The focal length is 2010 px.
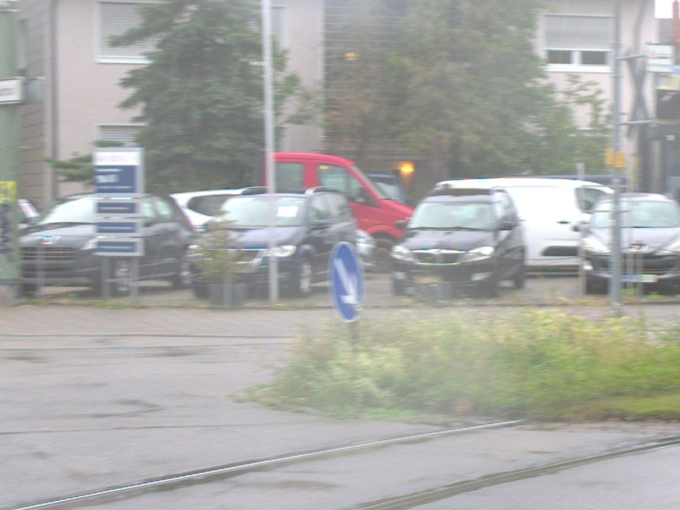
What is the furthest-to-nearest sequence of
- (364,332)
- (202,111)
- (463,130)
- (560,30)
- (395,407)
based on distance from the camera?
(560,30) → (463,130) → (202,111) → (364,332) → (395,407)

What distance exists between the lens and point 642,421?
43.7ft

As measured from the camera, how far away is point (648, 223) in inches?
1172

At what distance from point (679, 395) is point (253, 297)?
14125mm

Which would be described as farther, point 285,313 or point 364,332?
point 285,313

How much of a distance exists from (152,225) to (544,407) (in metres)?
15.2

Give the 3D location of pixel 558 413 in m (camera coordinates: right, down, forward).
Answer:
(1.46, 1.05, 13.41)

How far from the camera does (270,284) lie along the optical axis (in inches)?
1152

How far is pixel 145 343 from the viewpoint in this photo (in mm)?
20878

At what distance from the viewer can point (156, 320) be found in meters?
25.3

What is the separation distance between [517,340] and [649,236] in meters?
15.1

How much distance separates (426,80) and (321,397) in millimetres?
34637

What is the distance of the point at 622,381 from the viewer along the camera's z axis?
1495 centimetres

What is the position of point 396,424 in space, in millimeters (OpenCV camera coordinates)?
(374, 1110, 13258)

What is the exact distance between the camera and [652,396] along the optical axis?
567 inches

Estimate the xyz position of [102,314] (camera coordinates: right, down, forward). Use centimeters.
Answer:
(-312, 77, 2643)

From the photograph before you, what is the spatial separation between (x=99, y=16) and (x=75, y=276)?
59.7 ft

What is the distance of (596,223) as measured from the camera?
2942 cm

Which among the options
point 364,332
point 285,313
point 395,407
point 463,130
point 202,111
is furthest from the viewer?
point 463,130

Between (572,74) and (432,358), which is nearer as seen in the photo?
(432,358)

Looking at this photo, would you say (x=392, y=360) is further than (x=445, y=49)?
No

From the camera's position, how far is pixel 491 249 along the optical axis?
97.0 feet

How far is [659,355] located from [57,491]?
7.08 metres
